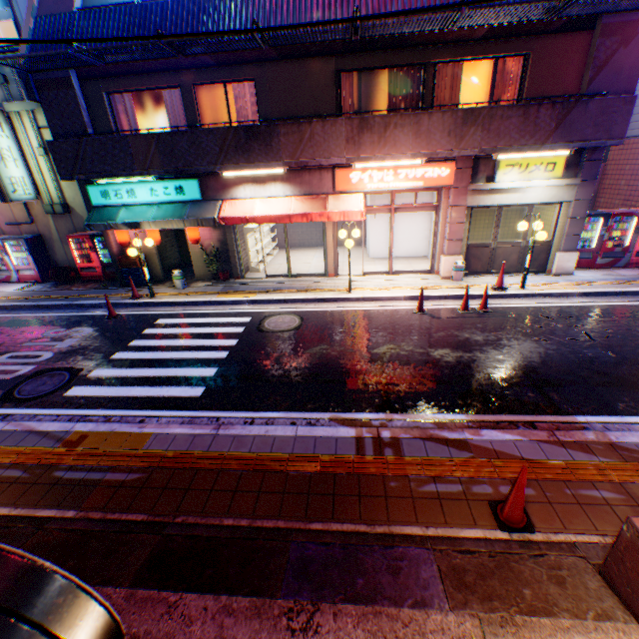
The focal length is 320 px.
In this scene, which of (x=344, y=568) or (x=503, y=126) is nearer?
(x=344, y=568)

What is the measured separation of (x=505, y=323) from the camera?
356 inches

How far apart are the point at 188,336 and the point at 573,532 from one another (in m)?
9.12

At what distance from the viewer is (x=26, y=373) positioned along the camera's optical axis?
8.04m

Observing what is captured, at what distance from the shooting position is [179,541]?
3.80 meters

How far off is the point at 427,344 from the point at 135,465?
672cm

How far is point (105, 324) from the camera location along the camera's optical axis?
10586 millimetres

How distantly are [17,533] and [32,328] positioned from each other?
910 cm

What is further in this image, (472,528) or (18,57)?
(18,57)

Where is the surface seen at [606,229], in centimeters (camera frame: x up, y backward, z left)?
(328, -1159, -1041)

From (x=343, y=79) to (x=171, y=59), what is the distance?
17.3 ft

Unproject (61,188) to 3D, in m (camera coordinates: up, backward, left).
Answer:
(5.76, -14.01, 11.32)

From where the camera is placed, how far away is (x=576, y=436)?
4.99 meters

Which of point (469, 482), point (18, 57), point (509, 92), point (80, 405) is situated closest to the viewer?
point (469, 482)

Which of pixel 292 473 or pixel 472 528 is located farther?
pixel 292 473

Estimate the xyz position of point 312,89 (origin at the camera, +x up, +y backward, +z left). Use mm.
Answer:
(7507, -10422, 244)

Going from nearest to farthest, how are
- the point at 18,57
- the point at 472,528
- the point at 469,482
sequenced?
the point at 472,528 < the point at 469,482 < the point at 18,57

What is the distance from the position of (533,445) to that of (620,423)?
6.39 feet

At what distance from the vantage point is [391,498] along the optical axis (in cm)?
423

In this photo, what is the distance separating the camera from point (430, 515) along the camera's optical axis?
400cm

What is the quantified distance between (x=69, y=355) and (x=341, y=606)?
30.5 ft

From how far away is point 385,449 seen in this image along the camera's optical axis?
4.97 metres

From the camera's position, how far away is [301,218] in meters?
11.2
